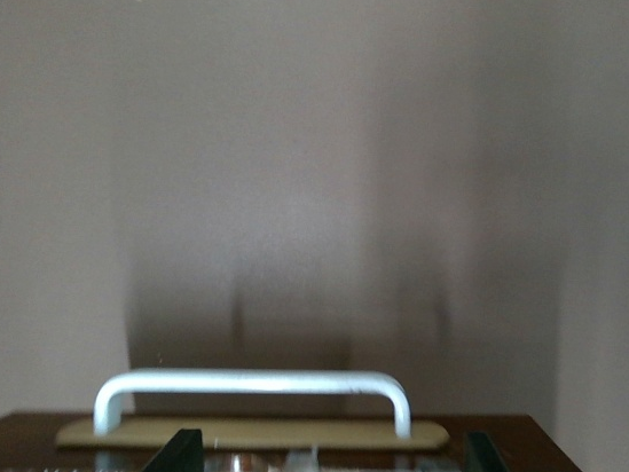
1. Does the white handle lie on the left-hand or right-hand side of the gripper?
Left.
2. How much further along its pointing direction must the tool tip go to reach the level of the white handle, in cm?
Approx. 8.9 cm.
